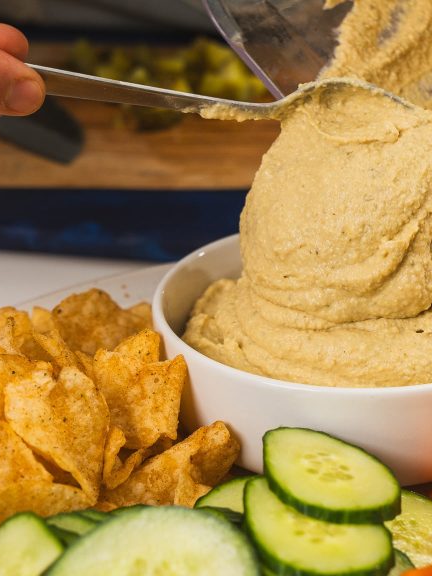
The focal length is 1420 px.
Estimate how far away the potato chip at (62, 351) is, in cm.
50.5
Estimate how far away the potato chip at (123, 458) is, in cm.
47.9
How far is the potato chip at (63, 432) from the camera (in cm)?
47.0
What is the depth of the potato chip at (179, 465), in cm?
48.5
